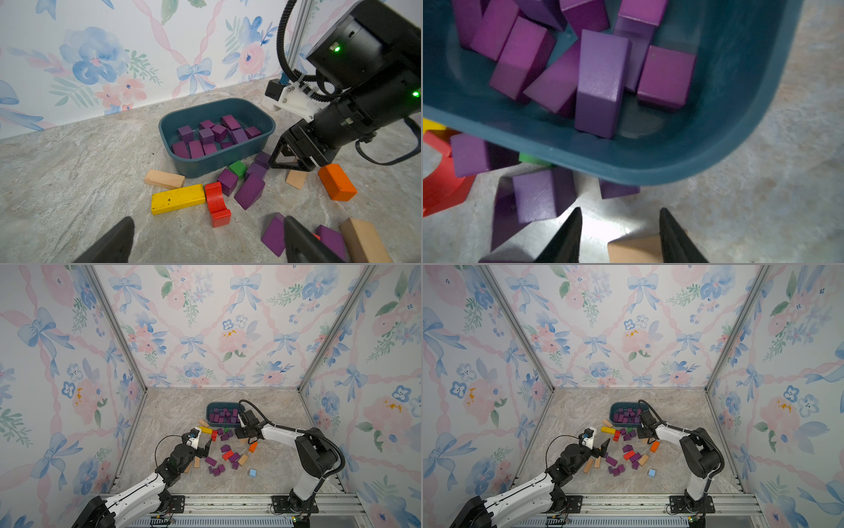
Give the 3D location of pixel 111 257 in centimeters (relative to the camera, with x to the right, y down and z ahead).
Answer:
(-4.7, 5.6, 7.1)

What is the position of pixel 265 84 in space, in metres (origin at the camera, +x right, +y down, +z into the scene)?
(0.233, -0.187, 0.663)

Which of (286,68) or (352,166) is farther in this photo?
(352,166)

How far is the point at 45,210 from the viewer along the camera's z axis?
0.851 ft

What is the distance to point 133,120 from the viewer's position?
18.11 inches

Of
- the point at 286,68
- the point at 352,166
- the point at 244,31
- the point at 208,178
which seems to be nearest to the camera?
the point at 286,68

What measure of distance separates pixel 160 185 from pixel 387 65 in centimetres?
33.0

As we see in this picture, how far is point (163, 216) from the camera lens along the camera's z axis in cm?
25.4

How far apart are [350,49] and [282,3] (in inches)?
24.84

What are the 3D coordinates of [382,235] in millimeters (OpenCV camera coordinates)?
(264, 149, 237)

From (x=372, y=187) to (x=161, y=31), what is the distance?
627 millimetres

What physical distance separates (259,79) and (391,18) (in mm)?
648

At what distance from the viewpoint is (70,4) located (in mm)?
361

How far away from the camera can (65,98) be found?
0.44 meters

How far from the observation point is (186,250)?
21.9cm

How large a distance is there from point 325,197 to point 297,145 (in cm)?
13.1

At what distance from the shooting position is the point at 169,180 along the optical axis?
0.947 ft

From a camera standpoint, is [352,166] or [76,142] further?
[76,142]

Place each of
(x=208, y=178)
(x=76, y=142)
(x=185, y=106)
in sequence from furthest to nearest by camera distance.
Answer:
(x=185, y=106)
(x=76, y=142)
(x=208, y=178)

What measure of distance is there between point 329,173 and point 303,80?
18.8cm

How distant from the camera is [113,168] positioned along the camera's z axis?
1.076 ft

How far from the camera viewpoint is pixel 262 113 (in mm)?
375

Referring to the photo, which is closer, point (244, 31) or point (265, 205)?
point (265, 205)
